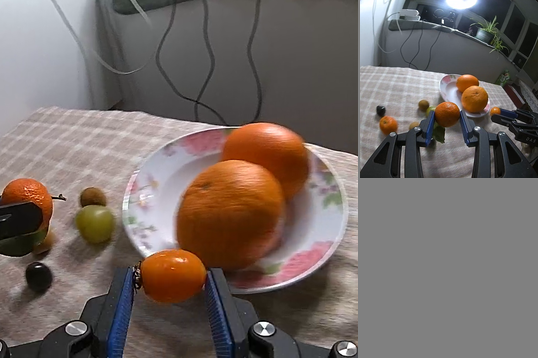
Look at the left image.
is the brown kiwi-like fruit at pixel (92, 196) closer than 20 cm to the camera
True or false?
false
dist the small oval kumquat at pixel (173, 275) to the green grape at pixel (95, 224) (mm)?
130 mm
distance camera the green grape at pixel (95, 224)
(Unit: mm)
223 mm
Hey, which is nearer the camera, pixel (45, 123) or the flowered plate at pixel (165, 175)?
the flowered plate at pixel (165, 175)
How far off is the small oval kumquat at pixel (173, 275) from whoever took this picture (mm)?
111 mm
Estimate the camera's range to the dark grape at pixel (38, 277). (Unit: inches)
8 in
